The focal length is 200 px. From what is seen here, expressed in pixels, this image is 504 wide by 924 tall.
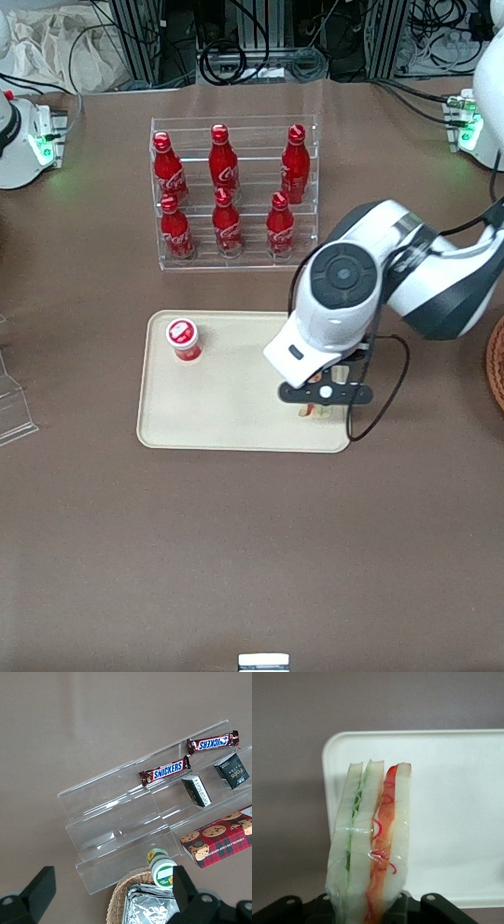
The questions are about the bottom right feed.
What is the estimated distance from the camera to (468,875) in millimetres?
297

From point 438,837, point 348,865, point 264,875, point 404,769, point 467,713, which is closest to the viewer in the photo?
point 348,865

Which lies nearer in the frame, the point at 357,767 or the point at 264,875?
the point at 357,767

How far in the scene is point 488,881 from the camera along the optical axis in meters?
0.297

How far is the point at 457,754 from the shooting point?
26.6cm

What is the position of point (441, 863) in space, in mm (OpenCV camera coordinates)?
(95, 99, 296)

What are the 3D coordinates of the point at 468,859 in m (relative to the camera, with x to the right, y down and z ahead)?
(0.134, 0.091, 0.292)

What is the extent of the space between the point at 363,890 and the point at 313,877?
24.5cm

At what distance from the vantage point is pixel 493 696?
0.824 feet

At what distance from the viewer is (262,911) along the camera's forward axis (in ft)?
0.323

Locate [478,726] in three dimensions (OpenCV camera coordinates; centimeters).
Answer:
(13.3, -9.5, 25.8)

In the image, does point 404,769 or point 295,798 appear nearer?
point 404,769

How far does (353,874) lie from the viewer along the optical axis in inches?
4.02

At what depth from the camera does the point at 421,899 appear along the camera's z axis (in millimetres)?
104

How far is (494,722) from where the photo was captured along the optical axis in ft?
0.842

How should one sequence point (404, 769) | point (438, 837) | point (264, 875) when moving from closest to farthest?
point (404, 769), point (438, 837), point (264, 875)

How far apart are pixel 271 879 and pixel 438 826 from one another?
0.863ft

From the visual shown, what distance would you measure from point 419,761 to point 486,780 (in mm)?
97

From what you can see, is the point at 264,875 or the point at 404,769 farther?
the point at 264,875

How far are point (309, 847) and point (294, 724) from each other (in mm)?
171

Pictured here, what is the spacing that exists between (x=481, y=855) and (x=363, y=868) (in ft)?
0.825

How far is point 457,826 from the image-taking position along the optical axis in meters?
0.283

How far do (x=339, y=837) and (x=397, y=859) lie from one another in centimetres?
3.5
